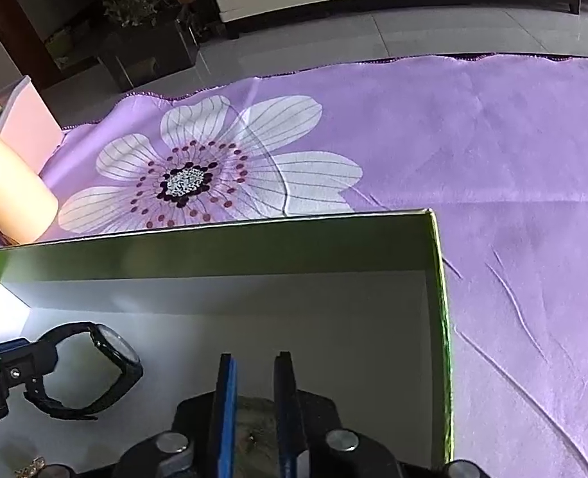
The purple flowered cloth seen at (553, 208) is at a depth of 21 cm.
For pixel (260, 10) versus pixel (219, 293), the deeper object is pixel (260, 10).
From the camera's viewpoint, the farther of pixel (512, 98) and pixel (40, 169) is pixel (40, 169).
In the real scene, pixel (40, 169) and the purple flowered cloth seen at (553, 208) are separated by 49 cm, point to point.
